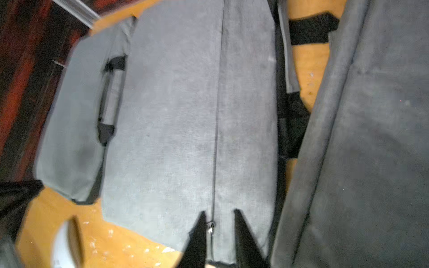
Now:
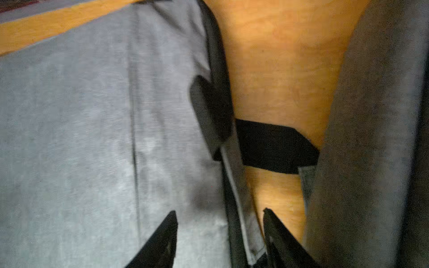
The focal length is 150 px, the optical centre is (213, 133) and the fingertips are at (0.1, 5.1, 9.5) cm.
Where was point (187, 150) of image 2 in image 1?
[254, 25]
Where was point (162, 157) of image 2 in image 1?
[238, 30]
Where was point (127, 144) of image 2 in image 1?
[219, 24]
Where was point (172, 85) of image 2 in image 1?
out of view
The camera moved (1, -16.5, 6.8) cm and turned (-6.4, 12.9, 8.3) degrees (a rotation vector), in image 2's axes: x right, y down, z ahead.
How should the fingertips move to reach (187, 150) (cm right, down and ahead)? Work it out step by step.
In image 1: (254, 25)
Lens distortion: small, but non-square pixels can throw off triangulation
Estimated depth ≈ 11.1 cm
Right of the camera = (x - centre x) · depth / focal length = (187 - 213) · 11.1 / 150 = -1.9 cm
Down from the camera = (y - centre y) · depth / focal length = (150 - 133) · 11.1 / 150 = 1.3 cm
From the fingertips = (right, down, depth) - fingertips = (-1.9, 1.3, 11.1) - (0.1, 5.1, 9.5) = (-2.0, -3.8, 1.6) cm
Between the fingers? no
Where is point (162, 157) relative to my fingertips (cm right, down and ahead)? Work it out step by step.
In image 1: (238, 30)
Lens distortion: small, but non-square pixels can throw off triangulation
Estimated depth ≈ 11.0 cm
Right of the camera ≈ -3.8 cm
Down from the camera ≈ 1.6 cm
From the fingertips = (right, down, depth) - fingertips = (-3.8, 1.6, 11.0) - (0.1, 5.1, 9.5) = (-3.9, -3.5, 1.5) cm
Between the fingers? no
